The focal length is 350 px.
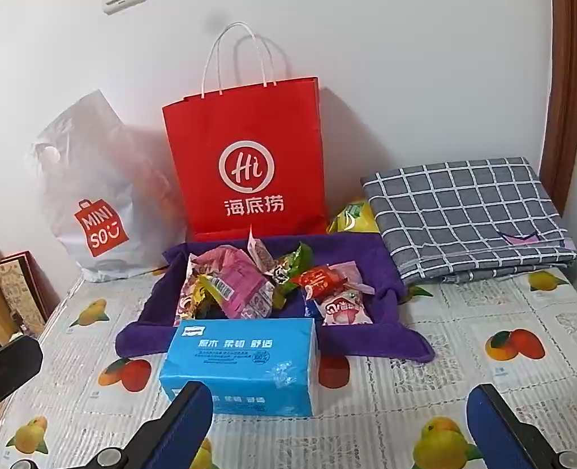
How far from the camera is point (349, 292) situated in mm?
422

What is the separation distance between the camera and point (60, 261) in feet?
2.54

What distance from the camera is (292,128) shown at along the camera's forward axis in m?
0.49

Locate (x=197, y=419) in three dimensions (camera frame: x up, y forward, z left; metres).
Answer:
(-0.055, 0.094, 0.030)

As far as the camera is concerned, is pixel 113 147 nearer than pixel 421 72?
Yes

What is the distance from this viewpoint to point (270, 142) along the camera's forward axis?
0.50m

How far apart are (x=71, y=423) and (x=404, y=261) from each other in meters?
0.49

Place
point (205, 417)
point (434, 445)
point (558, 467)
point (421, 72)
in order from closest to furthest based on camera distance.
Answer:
1. point (558, 467)
2. point (205, 417)
3. point (434, 445)
4. point (421, 72)

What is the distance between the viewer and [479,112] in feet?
1.83

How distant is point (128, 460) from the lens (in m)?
0.07

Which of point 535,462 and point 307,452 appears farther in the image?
point 307,452

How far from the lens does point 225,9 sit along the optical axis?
510 mm

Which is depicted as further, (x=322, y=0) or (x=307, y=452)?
(x=322, y=0)

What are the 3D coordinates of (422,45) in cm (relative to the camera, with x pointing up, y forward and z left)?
(34.0, 51.4, -21.4)

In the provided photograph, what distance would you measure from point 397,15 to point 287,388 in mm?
584

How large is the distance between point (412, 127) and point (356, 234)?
23.7 cm

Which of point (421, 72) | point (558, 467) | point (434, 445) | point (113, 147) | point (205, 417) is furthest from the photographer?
point (421, 72)

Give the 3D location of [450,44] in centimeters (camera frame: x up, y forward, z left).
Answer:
(35.1, 50.5, -26.5)

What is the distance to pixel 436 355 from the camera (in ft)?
1.15

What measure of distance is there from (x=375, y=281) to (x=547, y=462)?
0.40m

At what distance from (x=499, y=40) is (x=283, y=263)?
557mm

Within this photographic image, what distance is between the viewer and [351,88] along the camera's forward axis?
0.57m

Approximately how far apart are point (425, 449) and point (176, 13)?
72.9 centimetres
